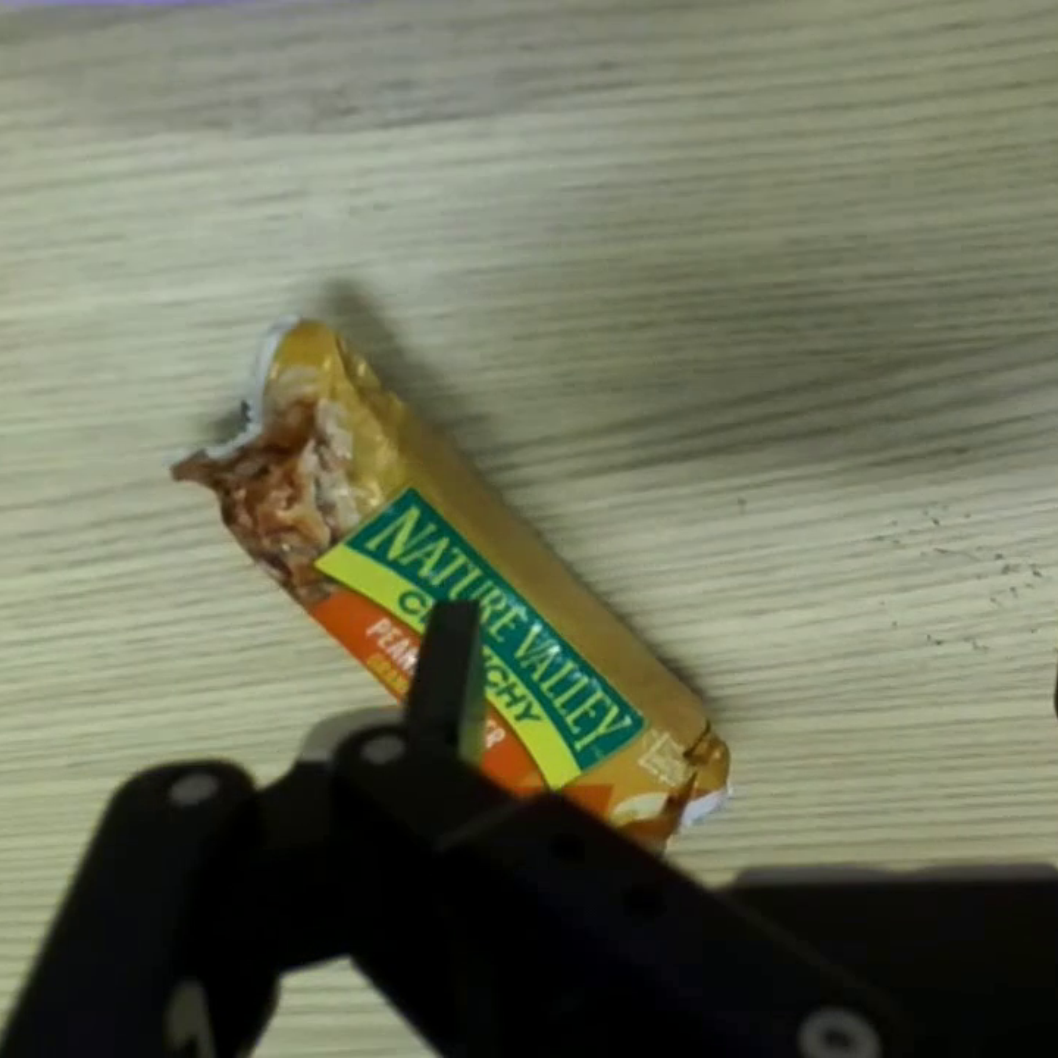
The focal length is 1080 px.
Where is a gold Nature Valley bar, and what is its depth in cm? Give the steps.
Location: (541, 647)
Opposite edges: (249, 397), (680, 827)
Size in the image = √((680 − 249)² + (827 − 397)²) = 609 px
Actual size ≈ 12.5 cm
Distance = focal length × actual size ÷ size in the image = 1080 × 12.5 ÷ 609 = 22.2 cm
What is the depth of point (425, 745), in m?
0.12
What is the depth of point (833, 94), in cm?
18.5
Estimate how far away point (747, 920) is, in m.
0.08
